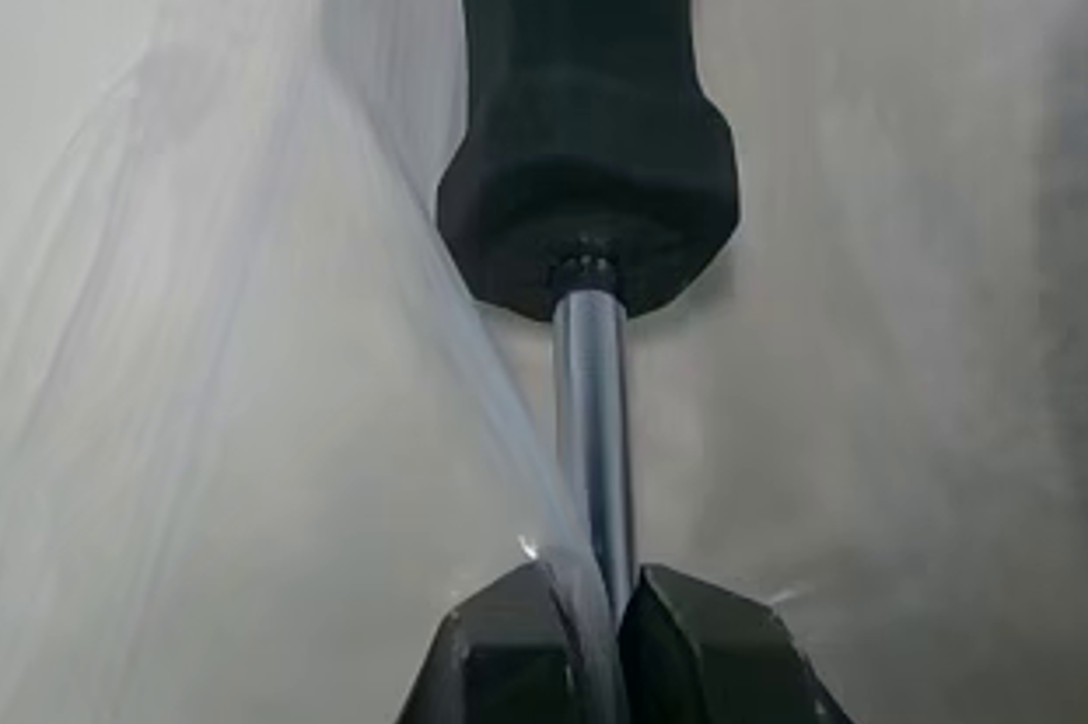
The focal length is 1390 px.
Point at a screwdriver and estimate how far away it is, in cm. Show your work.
Pixel: (592, 176)
Opposite edges: (451, 161), (731, 154)
Apparent size = sqrt((731 - 451)**2 + (161 - 154)**2) = 280 px
Real size ~ 2.2 cm
Distance from the camera = focal length * real size / apparent size = 1390 * 2.2 / 280 = 10.9 cm
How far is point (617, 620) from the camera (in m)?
0.09
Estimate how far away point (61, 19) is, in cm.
12.2
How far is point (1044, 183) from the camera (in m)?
0.11
